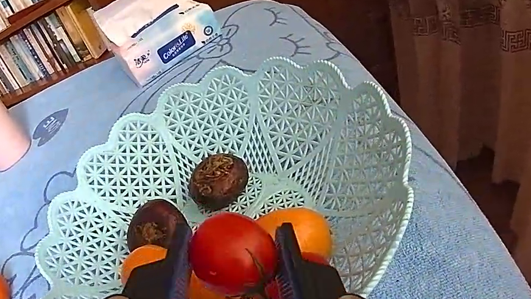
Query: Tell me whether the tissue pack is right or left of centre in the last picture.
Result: left
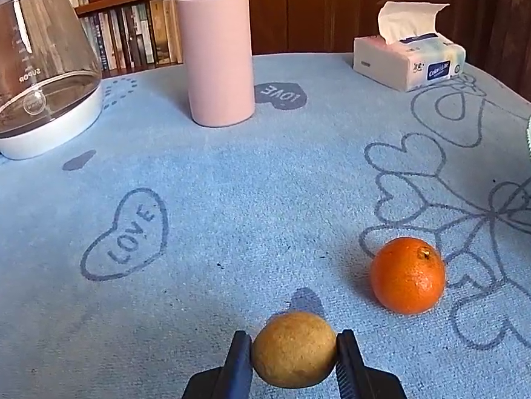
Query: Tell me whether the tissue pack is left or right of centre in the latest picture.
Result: right
